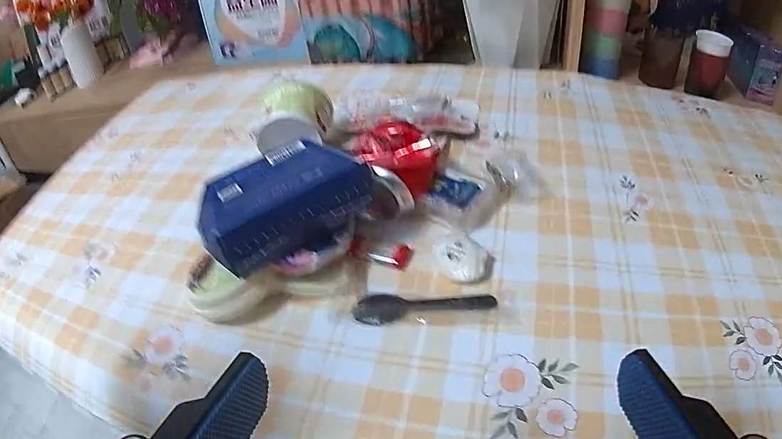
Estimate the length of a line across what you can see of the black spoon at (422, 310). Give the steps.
Real size ≈ 9.7 cm
Edges: (353, 310), (484, 310)
Size in the image = 484 − 353 = 131 px
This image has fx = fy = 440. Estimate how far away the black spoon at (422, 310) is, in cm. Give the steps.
Distance = focal length × real size ÷ size in the image = 440 × 9.7 ÷ 131 = 32.6 cm
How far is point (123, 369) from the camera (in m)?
0.274
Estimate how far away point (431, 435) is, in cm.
25.0
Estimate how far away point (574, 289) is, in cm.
32.7
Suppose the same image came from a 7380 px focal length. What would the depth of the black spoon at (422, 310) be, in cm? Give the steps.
Distance = focal length × real size ÷ size in the image = 7380 × 9.7 ÷ 131 = 546.5 cm
